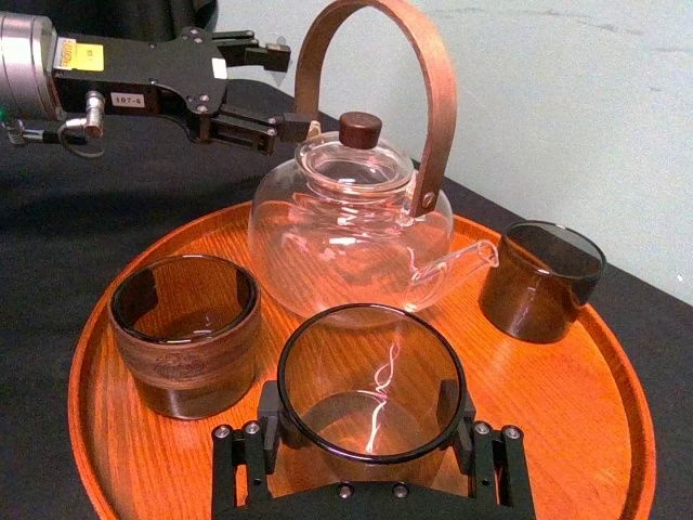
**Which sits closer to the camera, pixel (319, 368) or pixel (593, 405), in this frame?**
Pixel (319, 368)

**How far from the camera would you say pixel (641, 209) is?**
About 373 mm

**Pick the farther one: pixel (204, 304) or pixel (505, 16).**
Pixel (505, 16)

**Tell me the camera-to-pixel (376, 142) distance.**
About 269 mm

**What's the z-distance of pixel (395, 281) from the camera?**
About 257 mm

